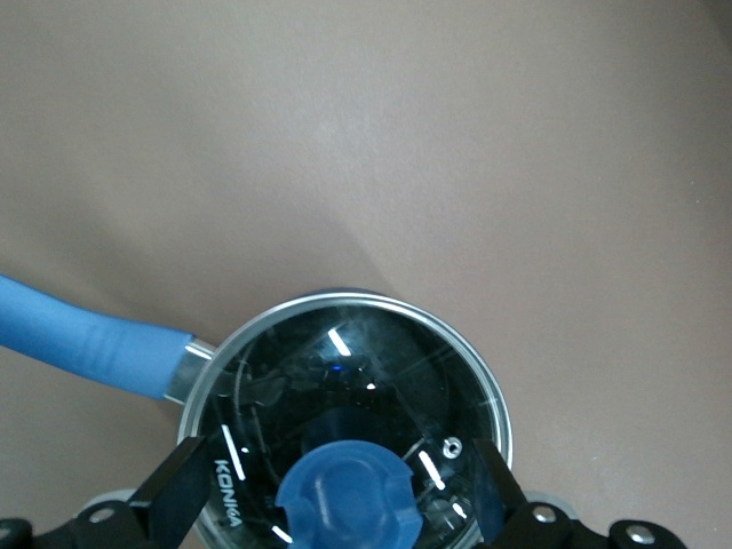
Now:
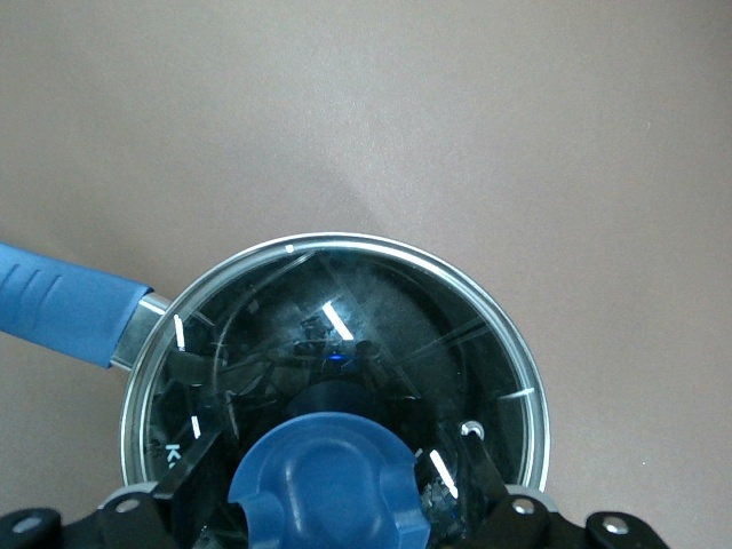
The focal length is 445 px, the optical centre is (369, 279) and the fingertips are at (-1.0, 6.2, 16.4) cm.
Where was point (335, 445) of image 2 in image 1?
[352, 462]
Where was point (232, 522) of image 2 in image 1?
[259, 512]
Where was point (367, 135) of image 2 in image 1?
[364, 190]
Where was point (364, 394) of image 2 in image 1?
[367, 413]
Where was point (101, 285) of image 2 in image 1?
[156, 337]
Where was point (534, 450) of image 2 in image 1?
[501, 450]
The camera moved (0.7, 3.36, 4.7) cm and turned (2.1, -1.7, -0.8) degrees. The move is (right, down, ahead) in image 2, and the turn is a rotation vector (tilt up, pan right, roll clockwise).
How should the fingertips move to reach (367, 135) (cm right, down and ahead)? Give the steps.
Same point in image 1: (364, 190)
Lens distortion: small
Without the rotation = (364, 190) rotated by (-2.1, 1.7, 0.8) degrees = (378, 207)
Shift in y = 207 − 135 = 72 px
Pixels from centre = 207 − 279 = -72 px
Depth = (focal length × move down − pixels from centre × move ahead) / shift = (445 × 3.36 − (-72) × 4.7) / 72 = (1495.2 − (-338.4)) / 72 = 1833.6 / 72 = 25.5 cm
Right of the camera = (x − centre x) × depth / focal length = (367 − 369) × 25.5 / 445 = -0.1 cm
Down from the camera = (y − centre y) × depth / focal length = (135 − 279) × 25.5 / 445 = -8.3 cm
From the fingertips = (right, down, depth) − fingertips = (-0.1, -8.3, 25.5) − (-1.0, 6.2, 16.4) = (0.9, -14.5, 9.1) cm
Would the fingertips close on that exact spot? no
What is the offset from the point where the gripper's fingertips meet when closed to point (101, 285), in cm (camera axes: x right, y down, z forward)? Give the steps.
Same point in image 1: (156, 337)
Lens distortion: small
Without the rotation = (156, 337) rotated by (-2.1, 1.7, 0.8) degrees = (170, 350)
Shift in x = 170 − 101 = 69 px
Pixels from centre = 170 − 369 = -199 px
Depth = (focal length × move right − pixels from centre × move ahead) / shift = (445 × 0.7 − (-199) × 4.7) / 69 = (311.5 − (-935.3)) / 69 = 1246.8 / 69 = 18.1 cm
Right of the camera = (x − centre x) × depth / focal length = (101 − 369) × 18.1 / 445 = -10.9 cm
Down from the camera = (y − centre y) × depth / focal length = (285 − 279) × 18.1 / 445 = 0.2 cm
From the fingertips = (right, down, depth) − fingertips = (-10.9, 0.2, 18.1) − (-1.0, 6.2, 16.4) = (-9.9, -6.0, 1.7) cm
Would the fingertips close on that exact spot? no
